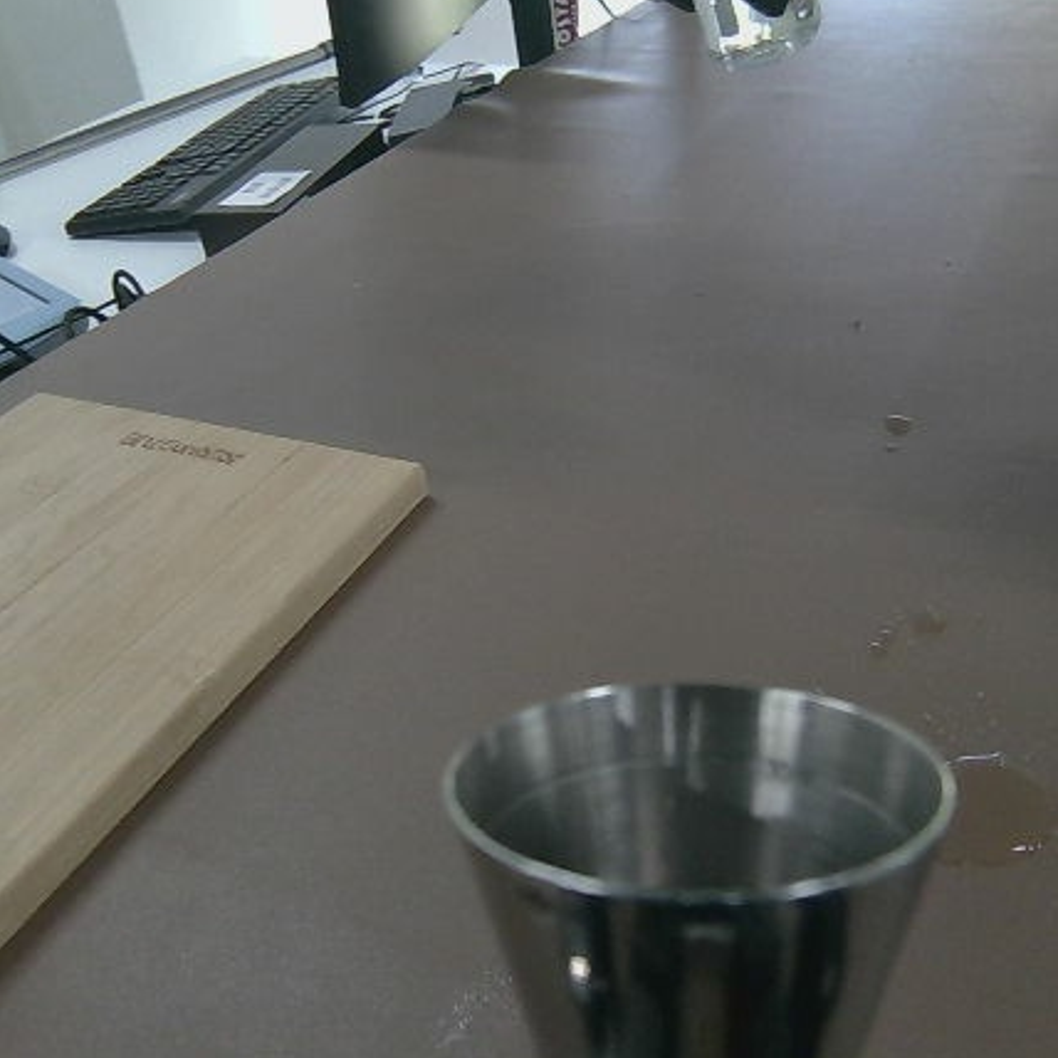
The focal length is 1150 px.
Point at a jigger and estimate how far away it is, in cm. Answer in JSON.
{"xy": [703, 856], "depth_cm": 14.0}
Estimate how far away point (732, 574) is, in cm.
45.4
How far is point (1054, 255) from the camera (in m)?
0.656
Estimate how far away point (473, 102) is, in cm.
101.7
